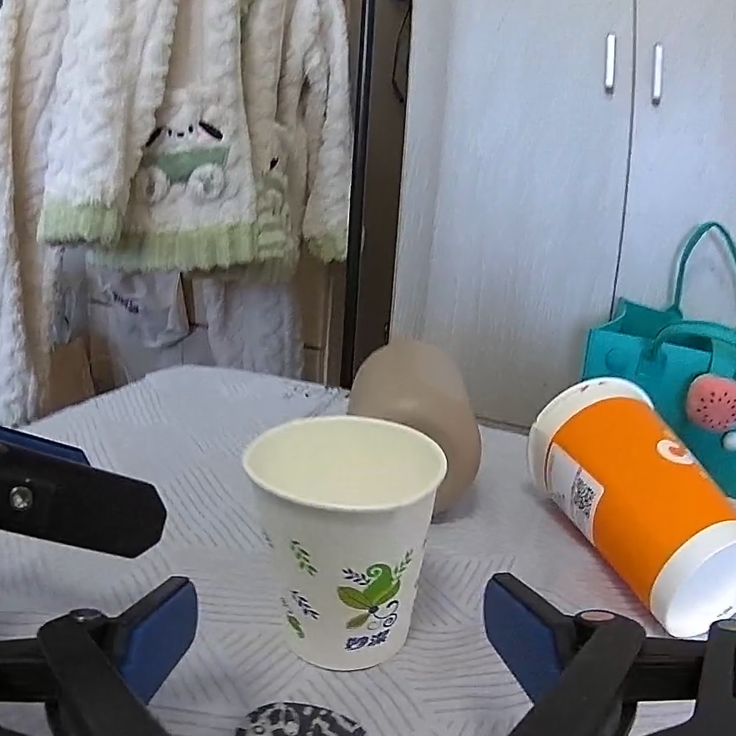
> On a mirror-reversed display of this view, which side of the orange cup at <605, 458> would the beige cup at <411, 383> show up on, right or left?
Right
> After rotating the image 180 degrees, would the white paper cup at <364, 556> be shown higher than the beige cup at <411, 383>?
Yes
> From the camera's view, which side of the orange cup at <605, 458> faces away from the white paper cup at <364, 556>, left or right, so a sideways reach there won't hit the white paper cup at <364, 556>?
Right
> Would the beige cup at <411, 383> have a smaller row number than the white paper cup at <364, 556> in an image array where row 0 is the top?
Yes
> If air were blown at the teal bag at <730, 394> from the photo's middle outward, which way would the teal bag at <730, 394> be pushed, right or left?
Right
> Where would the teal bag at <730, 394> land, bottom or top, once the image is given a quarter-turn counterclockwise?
Top
